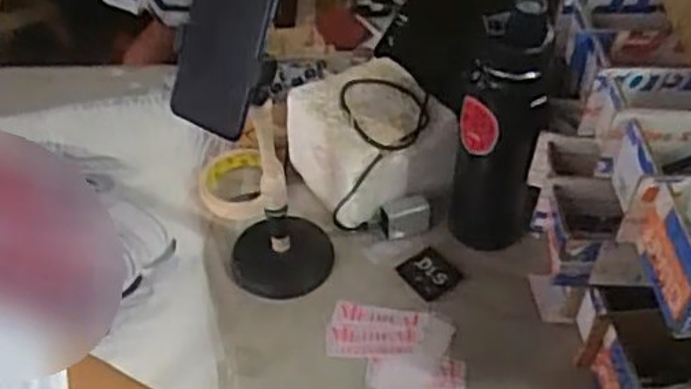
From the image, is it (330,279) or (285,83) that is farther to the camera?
(285,83)

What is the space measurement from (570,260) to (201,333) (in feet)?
1.146

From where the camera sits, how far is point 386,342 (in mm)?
793

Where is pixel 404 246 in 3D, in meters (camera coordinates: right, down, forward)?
(0.065, 0.058, 0.891)

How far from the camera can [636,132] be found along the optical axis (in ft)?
2.112

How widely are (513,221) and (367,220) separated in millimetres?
158

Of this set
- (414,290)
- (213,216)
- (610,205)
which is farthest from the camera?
(213,216)

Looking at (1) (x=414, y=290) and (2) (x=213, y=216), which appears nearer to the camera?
(1) (x=414, y=290)

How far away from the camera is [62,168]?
99.8 cm

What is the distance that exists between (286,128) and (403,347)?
0.314 metres

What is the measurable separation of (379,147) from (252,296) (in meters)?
0.205

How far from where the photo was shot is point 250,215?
91.5 cm

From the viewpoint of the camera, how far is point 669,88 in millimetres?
718

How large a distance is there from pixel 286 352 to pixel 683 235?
0.386 meters

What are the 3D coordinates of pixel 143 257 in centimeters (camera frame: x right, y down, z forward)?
(-22.3, 7.0, 88.4)

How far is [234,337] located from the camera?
2.639 ft

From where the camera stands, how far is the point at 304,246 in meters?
0.877

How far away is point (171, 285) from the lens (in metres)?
0.839

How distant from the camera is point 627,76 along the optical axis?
703 mm

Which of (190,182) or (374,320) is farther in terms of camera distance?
(190,182)

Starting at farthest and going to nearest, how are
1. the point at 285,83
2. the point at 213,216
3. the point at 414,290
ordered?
the point at 285,83, the point at 213,216, the point at 414,290

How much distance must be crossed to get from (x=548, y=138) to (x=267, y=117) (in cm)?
26.9

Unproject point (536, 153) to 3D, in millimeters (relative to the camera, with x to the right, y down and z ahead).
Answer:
(187, -40, 795)
